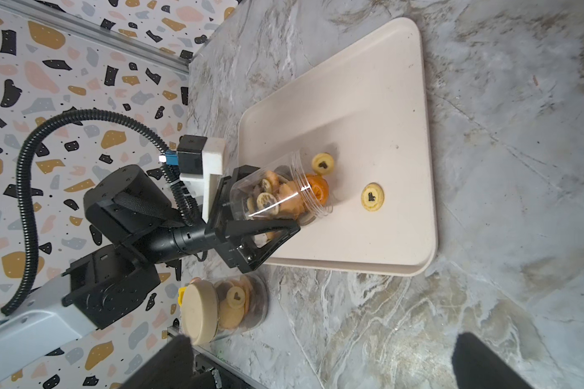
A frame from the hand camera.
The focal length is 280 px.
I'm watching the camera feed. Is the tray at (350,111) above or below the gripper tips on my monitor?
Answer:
above
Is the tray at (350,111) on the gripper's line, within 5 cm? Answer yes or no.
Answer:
yes
